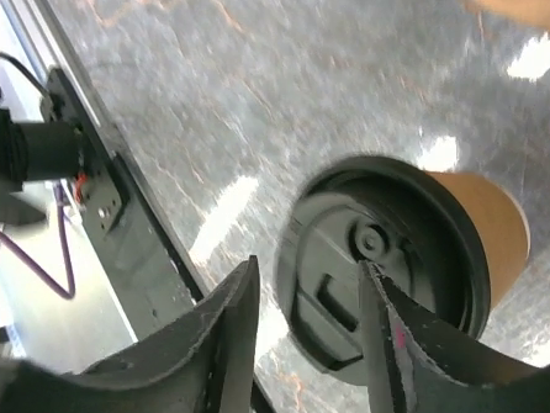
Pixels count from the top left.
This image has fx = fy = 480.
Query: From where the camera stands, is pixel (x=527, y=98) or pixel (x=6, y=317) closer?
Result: pixel (x=527, y=98)
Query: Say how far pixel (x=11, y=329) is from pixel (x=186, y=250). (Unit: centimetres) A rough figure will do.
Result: 55
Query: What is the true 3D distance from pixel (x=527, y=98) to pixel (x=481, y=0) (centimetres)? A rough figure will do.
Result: 6
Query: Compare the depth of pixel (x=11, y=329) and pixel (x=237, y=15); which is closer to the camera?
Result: pixel (x=237, y=15)
